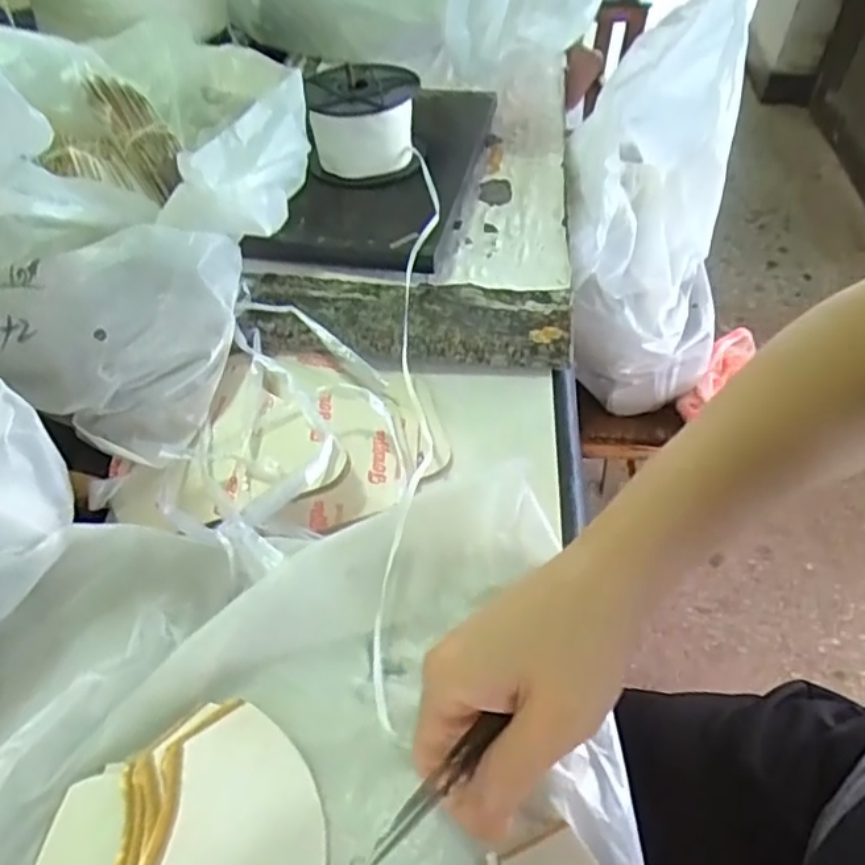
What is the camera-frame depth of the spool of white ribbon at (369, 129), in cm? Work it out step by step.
Edges: (362, 64), (362, 180)
Physical size parallel to the image plane ≈ 9.4 cm
Apparent size = 180 - 64 = 116 px
Focal length ≈ 740 px
Distance from the camera = focal length × physical size / apparent size = 740 × 9.4 / 116 = 60.0 cm
